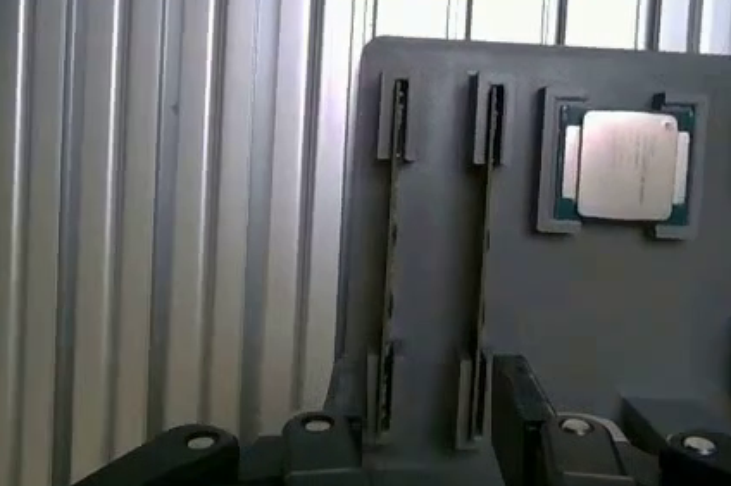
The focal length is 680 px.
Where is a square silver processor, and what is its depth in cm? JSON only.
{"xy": [626, 161], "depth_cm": 26.4}
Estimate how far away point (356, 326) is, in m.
0.284
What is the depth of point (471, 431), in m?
0.262
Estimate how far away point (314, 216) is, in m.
0.286
